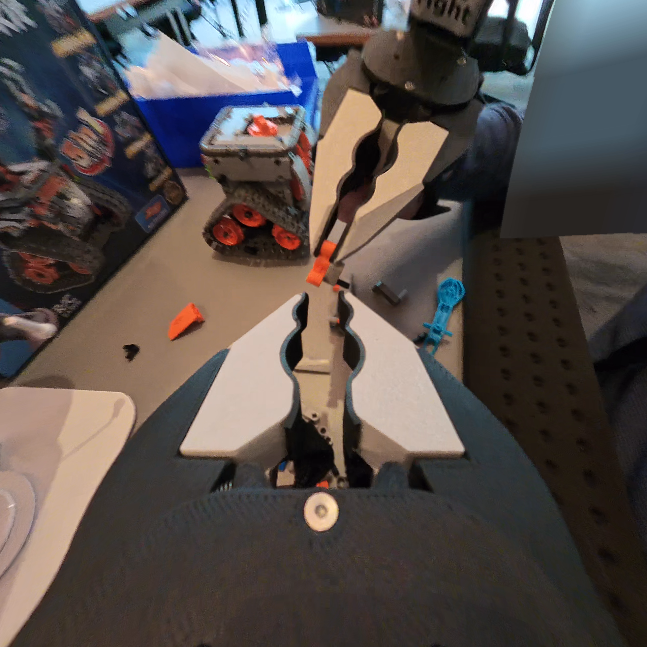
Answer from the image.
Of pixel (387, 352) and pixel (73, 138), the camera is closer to pixel (387, 352).
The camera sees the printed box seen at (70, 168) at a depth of 27.9cm.
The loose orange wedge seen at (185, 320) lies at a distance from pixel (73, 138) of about 21.5cm.
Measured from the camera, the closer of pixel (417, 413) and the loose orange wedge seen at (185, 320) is pixel (417, 413).
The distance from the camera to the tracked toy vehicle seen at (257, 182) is 29.9cm.
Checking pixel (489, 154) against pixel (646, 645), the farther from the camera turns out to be pixel (489, 154).
